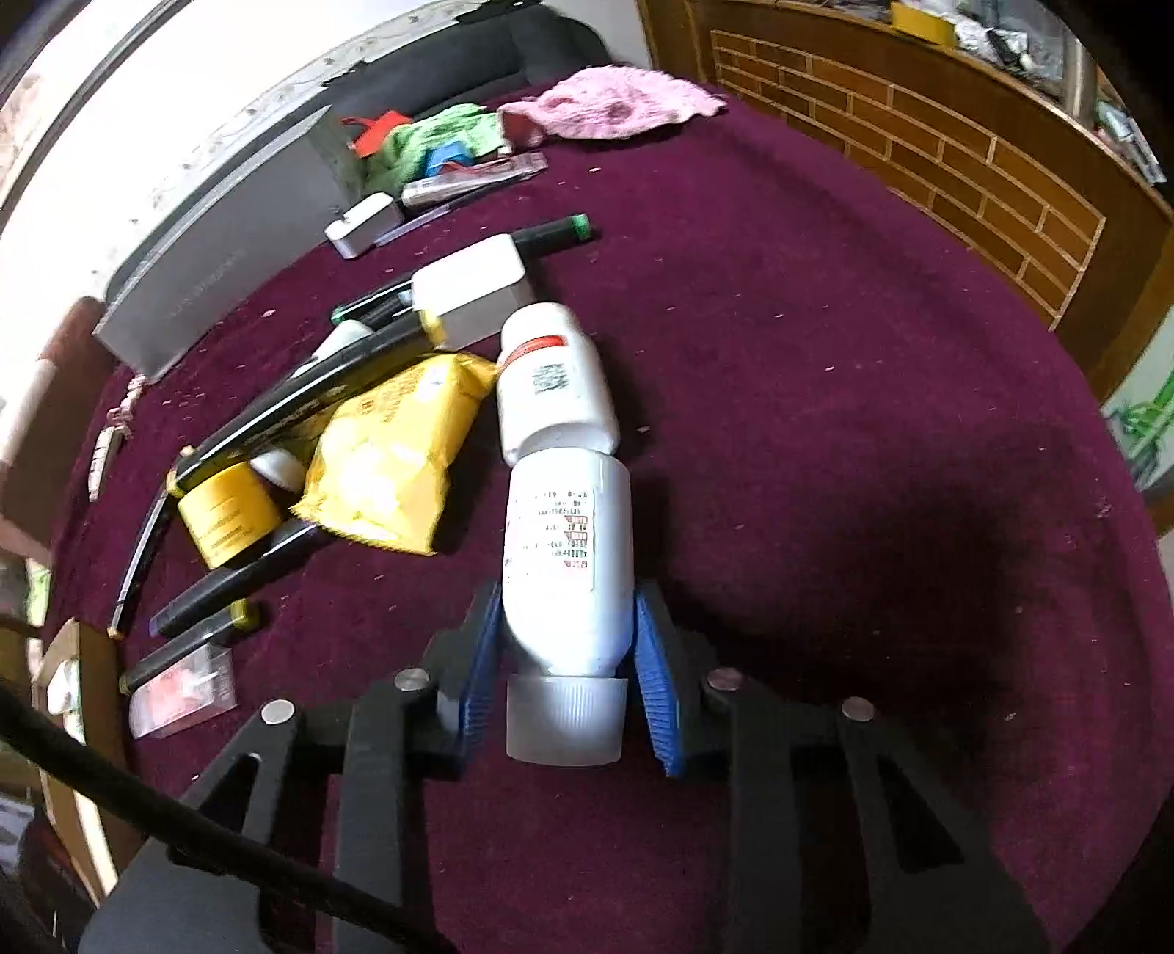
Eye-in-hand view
If the white bottle near <569, 581> got shoved away from the yellow snack packet near <376, 481>, would it move to the right from the camera's view?
A) yes
B) no
A
To carry the yellow snack packet near <376, 481> over to the white bottle near <569, 581>, should the arm head toward the right side of the frame?
A) no
B) yes
B
